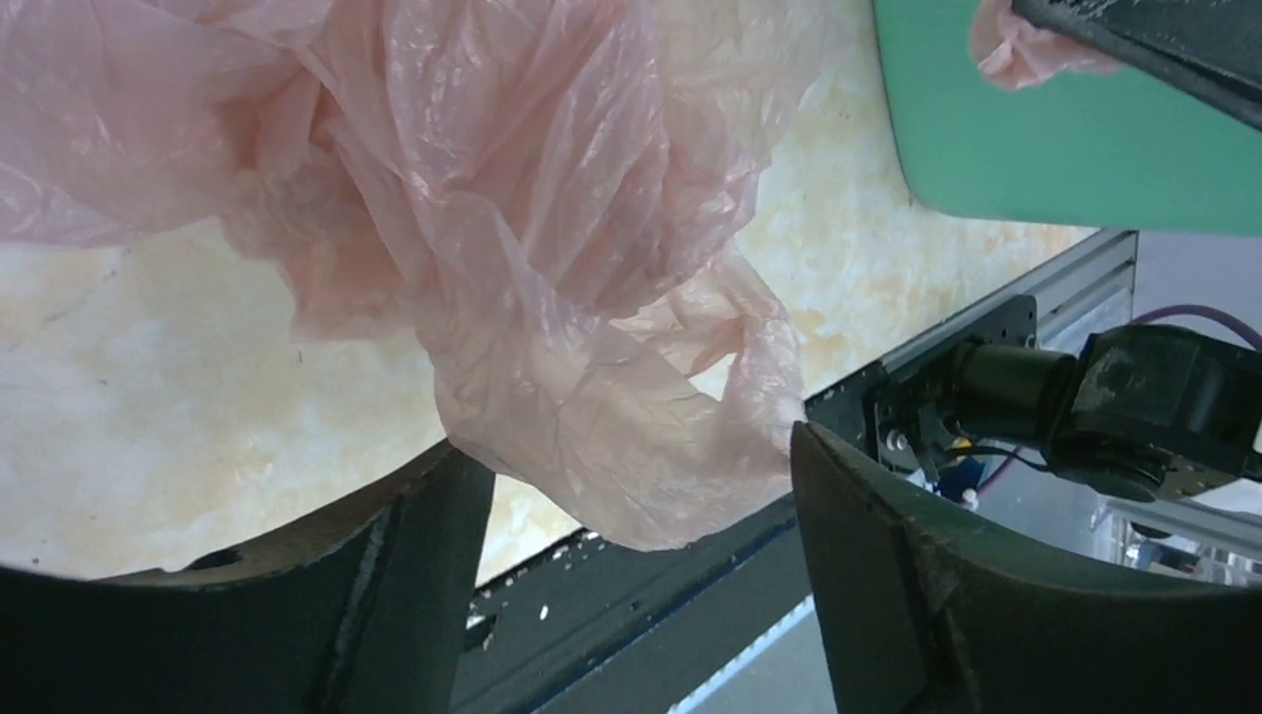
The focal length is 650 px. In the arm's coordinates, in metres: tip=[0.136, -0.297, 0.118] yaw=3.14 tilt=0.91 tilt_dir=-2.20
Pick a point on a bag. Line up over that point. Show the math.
Bag: at (506, 253)
Where the gripper would land: (641, 440)
Gap right in the image ≈ -0.035 m
Gap up in the image ≈ 0.043 m
Image right, in the arm's axes = (cos(yaw), sin(yaw)) = (cos(3.14), sin(3.14)) = (-1.000, 0.002)
Image up, in the arm's axes = (-sin(yaw), cos(yaw)) = (-0.002, -1.000)
Move = gap right × image right + gap up × image up = -0.035 × (-1.000, 0.002) + 0.043 × (-0.002, -1.000) = (0.035, -0.043) m
New position = tip + move = (0.136, -0.297) + (0.035, -0.043) = (0.171, -0.340) m
Distance to move = √(0.035² + (-0.043)²) = 0.055 m
Lined up before moving (within 0.02 m)? 0.055 ≥ 0.02, so no
